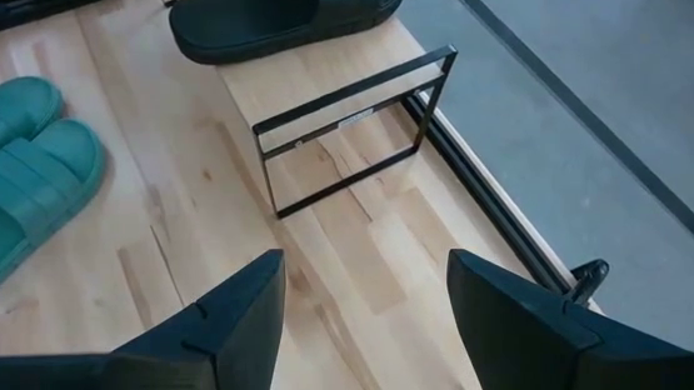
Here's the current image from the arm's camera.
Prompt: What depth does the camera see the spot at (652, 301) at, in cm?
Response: It's roughly 132.3 centimeters from the lens.

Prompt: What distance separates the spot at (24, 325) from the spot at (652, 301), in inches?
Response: Roughly 63.8 inches in a straight line.

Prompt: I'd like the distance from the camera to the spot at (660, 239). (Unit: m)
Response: About 1.433 meters.

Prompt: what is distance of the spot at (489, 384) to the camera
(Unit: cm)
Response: Approximately 8.4 centimeters.

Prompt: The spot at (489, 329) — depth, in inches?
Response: It's about 3.4 inches away.

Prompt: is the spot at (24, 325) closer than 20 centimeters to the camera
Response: no

